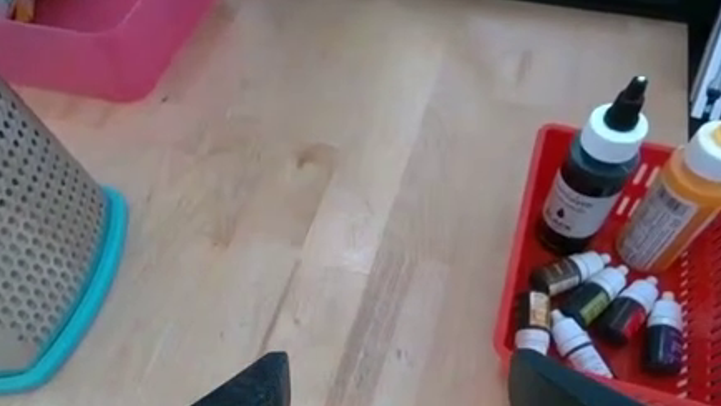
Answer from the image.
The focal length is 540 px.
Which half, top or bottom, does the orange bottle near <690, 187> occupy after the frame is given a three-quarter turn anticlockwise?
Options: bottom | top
bottom
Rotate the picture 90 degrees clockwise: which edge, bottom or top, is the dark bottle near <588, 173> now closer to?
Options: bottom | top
bottom
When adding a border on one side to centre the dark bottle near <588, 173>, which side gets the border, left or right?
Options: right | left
right
